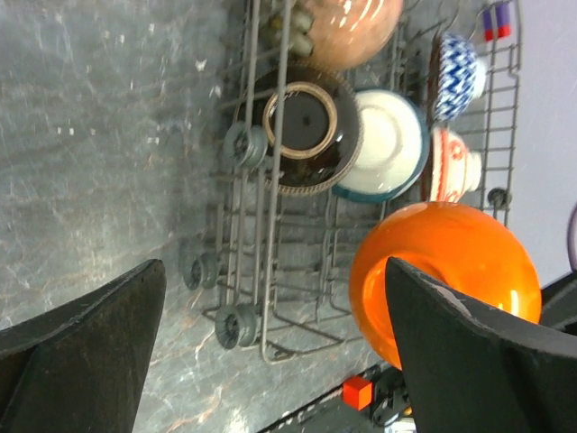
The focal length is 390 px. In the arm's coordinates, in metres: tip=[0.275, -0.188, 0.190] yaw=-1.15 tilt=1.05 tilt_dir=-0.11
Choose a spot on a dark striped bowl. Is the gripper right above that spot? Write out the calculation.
Dark striped bowl: at (307, 126)
Going straight down, the gripper lands at: (112, 236)
Error right in the picture ≈ 0.107 m
Error up in the picture ≈ 0.078 m
Picture right, in the arm's axes = (cos(yaw), sin(yaw)) = (cos(-1.15), sin(-1.15)) = (0.408, -0.913)
Picture up, in the arm's axes = (-sin(yaw), cos(yaw)) = (0.913, 0.408)
Move = error right × picture right + error up × picture up = 0.107 × (0.408, -0.913) + 0.078 × (0.913, 0.408) = (0.115, -0.066) m
Goal = tip + move = (0.275, -0.188) + (0.115, -0.066) = (0.390, -0.254) m
Length of the move = √(0.115² + (-0.066)²) = 0.133 m
Lined up (within 0.02 m)? 0.133 ≥ 0.02, so no
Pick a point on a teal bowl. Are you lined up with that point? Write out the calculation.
Teal bowl: at (385, 145)
Going straight down, the gripper lands at: (112, 236)
Error right in the picture ≈ 0.199 m
Error up in the picture ≈ 0.073 m
Picture right, in the arm's axes = (cos(yaw), sin(yaw)) = (cos(-1.15), sin(-1.15)) = (0.408, -0.913)
Picture up, in the arm's axes = (-sin(yaw), cos(yaw)) = (0.913, 0.408)
Move = error right × picture right + error up × picture up = 0.199 × (0.408, -0.913) + 0.073 × (0.913, 0.408) = (0.148, -0.152) m
Goal = tip + move = (0.275, -0.188) + (0.148, -0.152) = (0.423, -0.340) m
Length of the move = √(0.148² + (-0.152)²) = 0.212 m
Lined up (within 0.02 m)? 0.212 ≥ 0.02, so no
